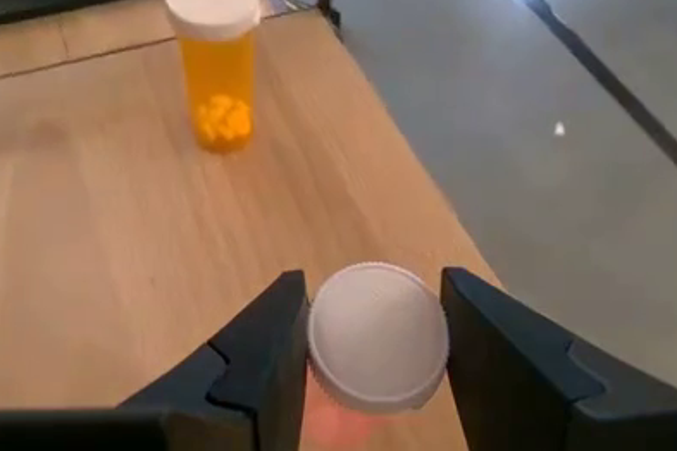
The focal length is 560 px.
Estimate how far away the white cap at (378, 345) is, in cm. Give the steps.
True size ≈ 2.6 cm
Edge pixels: (378, 264), (378, 412)
Apparent size = 412 - 264 = 148 px
Depth = focal length * true size / apparent size = 560 * 2.6 / 148 = 9.8 cm
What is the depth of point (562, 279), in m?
1.31
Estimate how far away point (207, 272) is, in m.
0.18
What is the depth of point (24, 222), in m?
0.18
